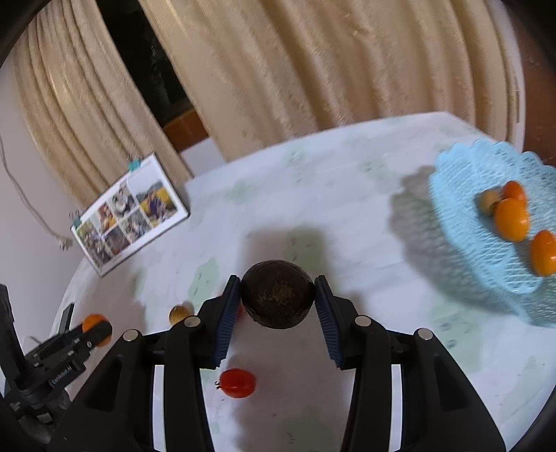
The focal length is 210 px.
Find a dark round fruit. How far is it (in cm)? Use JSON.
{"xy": [277, 300], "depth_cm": 10.9}
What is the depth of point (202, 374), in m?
0.15
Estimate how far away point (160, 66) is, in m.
1.13
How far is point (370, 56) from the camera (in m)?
0.38
